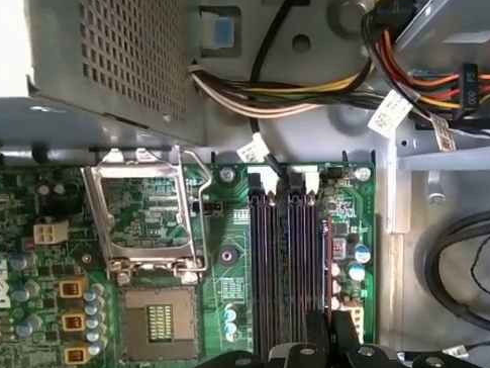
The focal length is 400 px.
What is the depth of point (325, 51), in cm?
21.6
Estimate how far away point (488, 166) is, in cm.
12.0
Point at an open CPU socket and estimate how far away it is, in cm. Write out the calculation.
Pixel: (160, 320)
Endpoints: (123, 324), (197, 323)
Apparent size = sqrt((197 - 123)^2 + (324 - 323)^2) = 74 px
Physical size: about 4.0 cm
Distance from the camera = focal length * physical size / apparent size = 400 * 4.0 / 74 = 21.6 cm
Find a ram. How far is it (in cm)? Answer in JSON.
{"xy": [327, 271], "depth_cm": 21.1}
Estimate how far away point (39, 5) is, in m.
0.069
